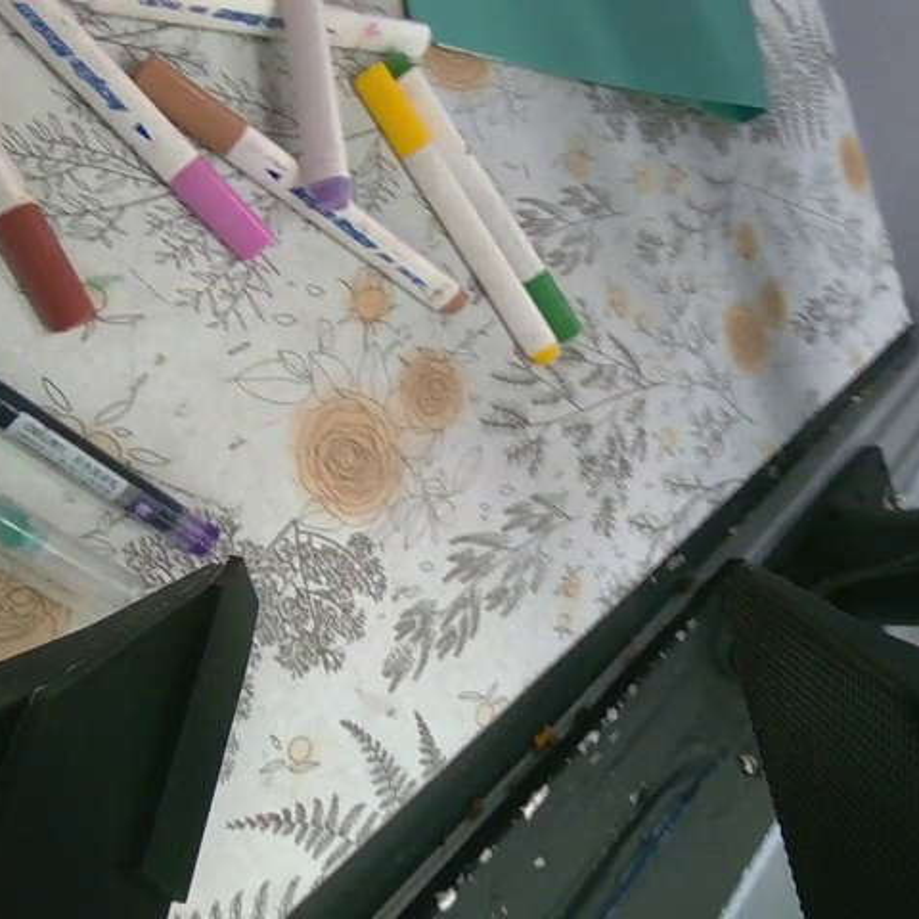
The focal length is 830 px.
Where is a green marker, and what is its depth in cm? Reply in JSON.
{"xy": [471, 177], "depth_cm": 30.1}
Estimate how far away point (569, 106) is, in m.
0.361
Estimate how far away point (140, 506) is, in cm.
21.1
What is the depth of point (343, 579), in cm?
25.9
